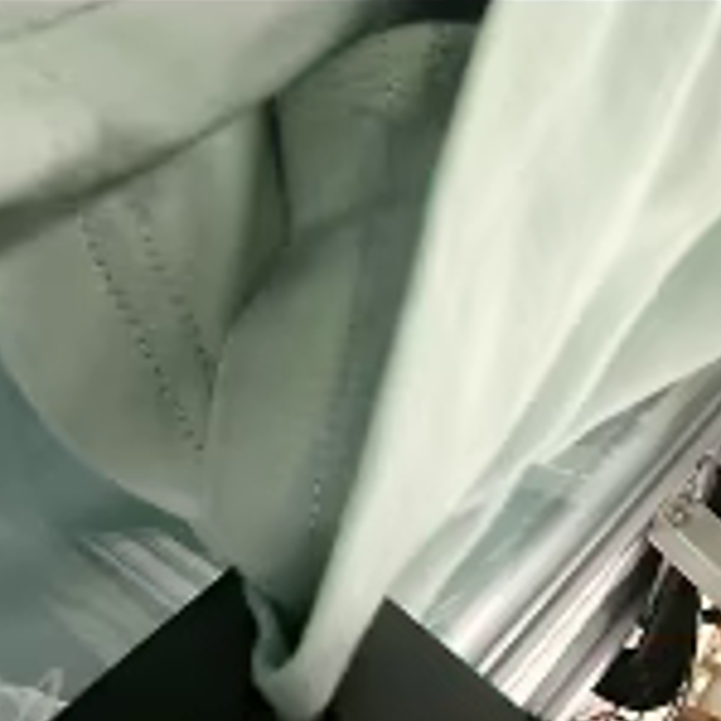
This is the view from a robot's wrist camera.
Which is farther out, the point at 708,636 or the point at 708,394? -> The point at 708,636
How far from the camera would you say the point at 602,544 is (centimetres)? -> 50.8 cm
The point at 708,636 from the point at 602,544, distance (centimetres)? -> 19.0 cm
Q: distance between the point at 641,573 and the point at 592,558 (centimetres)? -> 12.8 cm
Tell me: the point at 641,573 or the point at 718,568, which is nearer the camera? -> The point at 718,568
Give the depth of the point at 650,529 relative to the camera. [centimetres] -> 54.9 cm
